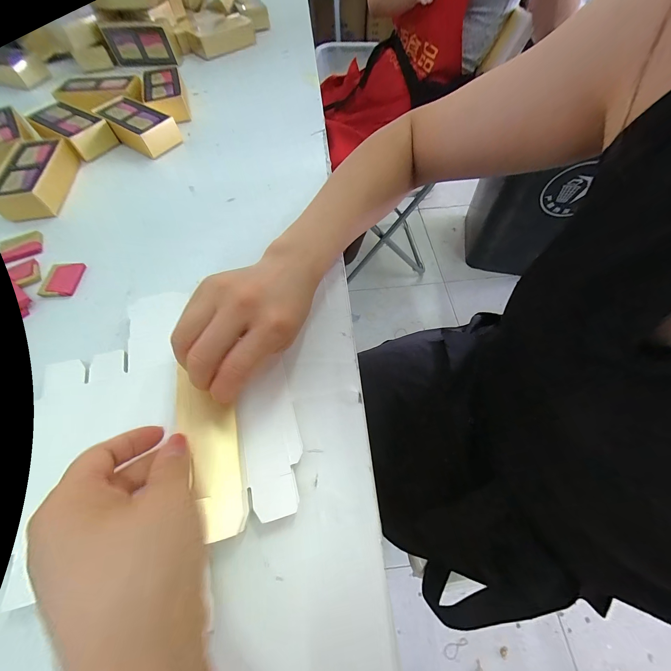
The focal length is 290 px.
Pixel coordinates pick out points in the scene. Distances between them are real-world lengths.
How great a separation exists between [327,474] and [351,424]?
0.131 ft

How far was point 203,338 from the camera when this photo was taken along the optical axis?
17.7cm

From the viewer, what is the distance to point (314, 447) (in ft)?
0.708

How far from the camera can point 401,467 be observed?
35.2cm

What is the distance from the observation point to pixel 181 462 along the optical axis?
0.577 ft

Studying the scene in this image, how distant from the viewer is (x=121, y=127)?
1.257 feet

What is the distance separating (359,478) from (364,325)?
896 millimetres

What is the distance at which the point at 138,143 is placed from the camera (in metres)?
0.388

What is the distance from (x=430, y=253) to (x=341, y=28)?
6.625 feet

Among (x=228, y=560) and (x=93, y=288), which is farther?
(x=93, y=288)

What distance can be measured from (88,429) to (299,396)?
157mm

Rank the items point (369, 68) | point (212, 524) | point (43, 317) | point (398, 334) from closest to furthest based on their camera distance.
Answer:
point (212, 524), point (43, 317), point (369, 68), point (398, 334)

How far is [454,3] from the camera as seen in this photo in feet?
1.945

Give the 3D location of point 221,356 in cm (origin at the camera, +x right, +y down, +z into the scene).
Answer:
(-7.1, 1.3, 17.9)

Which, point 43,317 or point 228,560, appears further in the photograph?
point 43,317

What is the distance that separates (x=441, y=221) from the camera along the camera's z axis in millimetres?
1315

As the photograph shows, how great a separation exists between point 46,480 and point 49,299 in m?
0.186

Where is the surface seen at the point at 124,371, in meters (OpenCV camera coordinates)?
(-0.175, 0.030, 0.237)

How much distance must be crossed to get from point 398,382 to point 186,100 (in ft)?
1.753

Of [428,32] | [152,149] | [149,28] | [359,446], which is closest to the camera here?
[359,446]

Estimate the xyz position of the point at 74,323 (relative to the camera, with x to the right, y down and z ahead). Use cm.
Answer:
(-25.2, -1.2, 27.8)

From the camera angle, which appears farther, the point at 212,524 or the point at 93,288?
the point at 93,288

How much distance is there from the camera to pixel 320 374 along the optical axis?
9.60 inches
